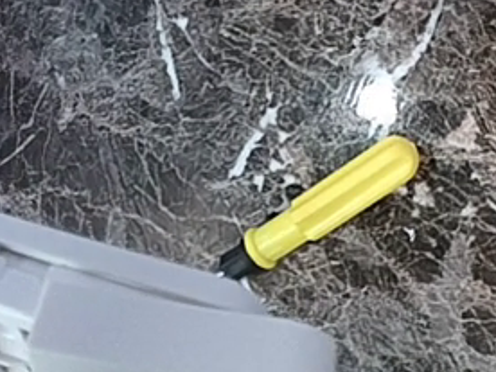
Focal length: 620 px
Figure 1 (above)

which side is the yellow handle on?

right

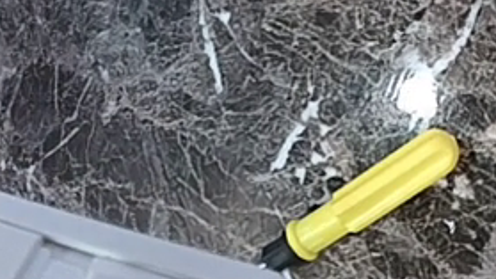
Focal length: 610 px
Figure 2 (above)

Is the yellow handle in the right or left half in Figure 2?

right

